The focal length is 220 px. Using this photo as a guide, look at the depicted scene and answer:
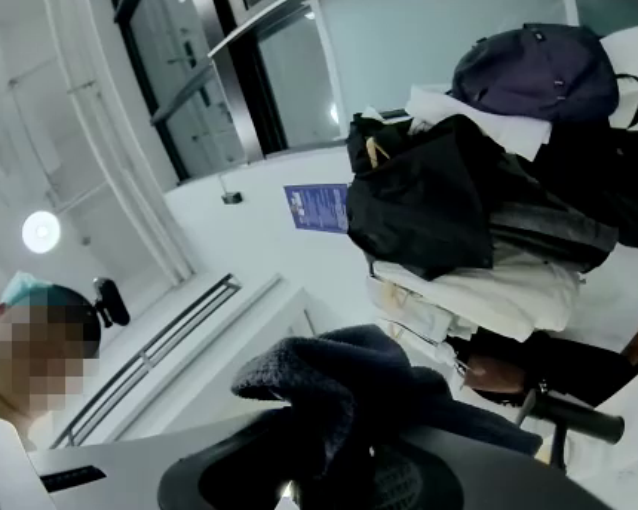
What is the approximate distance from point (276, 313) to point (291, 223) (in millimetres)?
746

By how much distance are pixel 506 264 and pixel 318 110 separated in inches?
55.48

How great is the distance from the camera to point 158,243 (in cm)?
299.4

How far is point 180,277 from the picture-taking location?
3.318 metres

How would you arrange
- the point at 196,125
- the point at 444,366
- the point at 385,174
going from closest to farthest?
the point at 385,174 → the point at 444,366 → the point at 196,125

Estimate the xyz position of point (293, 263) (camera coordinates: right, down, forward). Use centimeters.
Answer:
(-20.8, 6.3, 180.5)

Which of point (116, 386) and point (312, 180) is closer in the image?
point (312, 180)

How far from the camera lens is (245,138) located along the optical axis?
1.697 m

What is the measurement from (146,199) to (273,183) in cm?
251.3

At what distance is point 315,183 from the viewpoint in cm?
124.3

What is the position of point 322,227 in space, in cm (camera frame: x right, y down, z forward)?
(2.3, -16.8, 138.4)

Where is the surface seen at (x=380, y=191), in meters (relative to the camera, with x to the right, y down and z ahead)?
(0.187, -0.196, 0.685)

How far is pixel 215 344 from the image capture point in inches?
62.82

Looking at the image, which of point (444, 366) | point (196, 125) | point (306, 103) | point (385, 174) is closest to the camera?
point (385, 174)

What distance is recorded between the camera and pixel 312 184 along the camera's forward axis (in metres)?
1.260

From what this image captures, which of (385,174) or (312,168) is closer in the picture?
(385,174)

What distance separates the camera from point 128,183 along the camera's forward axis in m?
2.549

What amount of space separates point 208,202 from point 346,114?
1.508m

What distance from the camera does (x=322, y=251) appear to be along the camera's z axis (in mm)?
1500

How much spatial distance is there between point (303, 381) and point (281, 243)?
170.8cm

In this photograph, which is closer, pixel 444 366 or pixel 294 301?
pixel 444 366

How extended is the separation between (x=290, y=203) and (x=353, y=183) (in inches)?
26.83

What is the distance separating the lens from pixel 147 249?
294.9cm
